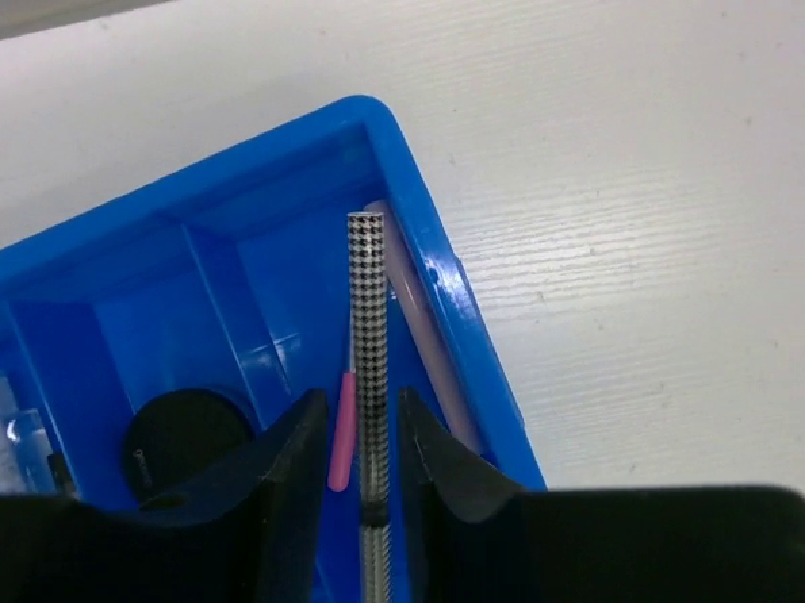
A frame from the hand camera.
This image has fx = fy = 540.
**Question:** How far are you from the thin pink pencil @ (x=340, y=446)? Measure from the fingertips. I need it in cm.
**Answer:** 11.5 cm

